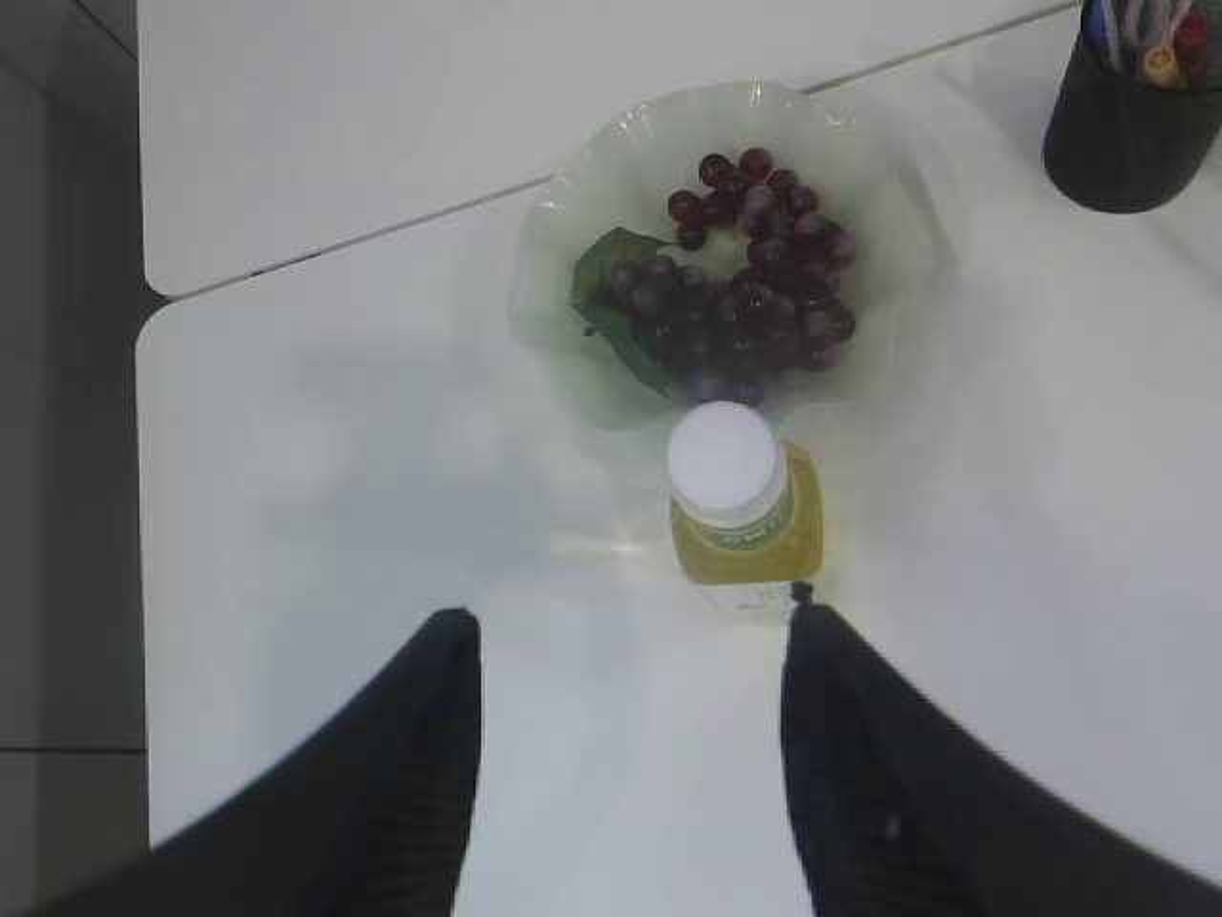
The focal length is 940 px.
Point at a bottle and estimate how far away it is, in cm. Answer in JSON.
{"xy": [745, 488], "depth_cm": 30.5}
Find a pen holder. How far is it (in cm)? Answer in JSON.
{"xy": [1127, 142], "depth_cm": 46.4}
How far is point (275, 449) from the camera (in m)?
0.599
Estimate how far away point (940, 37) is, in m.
0.583
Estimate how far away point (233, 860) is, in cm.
6.7
